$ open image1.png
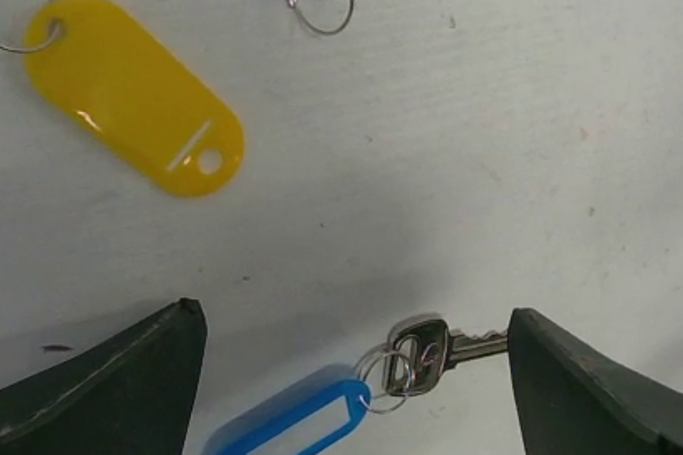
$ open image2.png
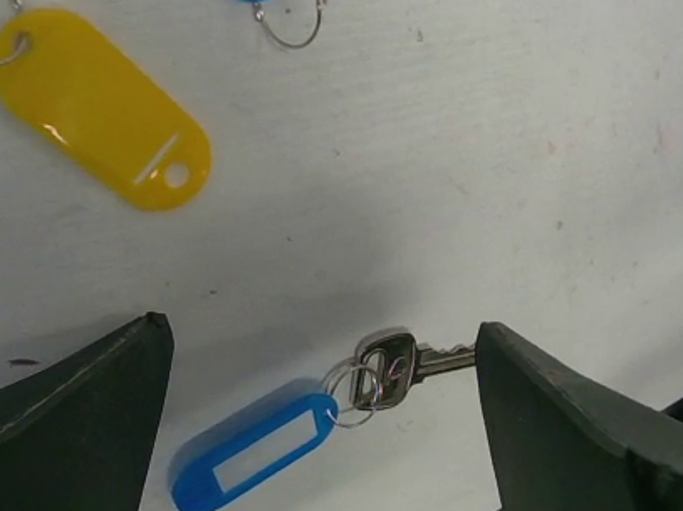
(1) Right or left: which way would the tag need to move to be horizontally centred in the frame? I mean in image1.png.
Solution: Right.
